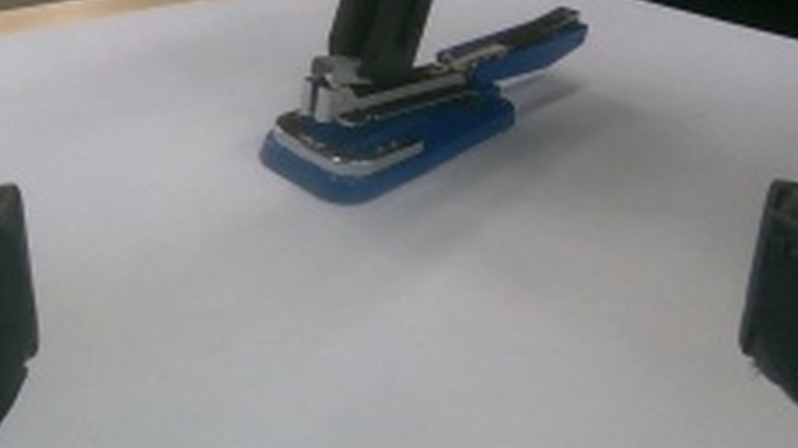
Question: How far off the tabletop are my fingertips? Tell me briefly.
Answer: The drop is 9.7 cm.

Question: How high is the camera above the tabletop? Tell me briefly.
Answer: The camera is at 15.7 cm.

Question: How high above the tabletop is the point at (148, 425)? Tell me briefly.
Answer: Its height is 0.0 cm.

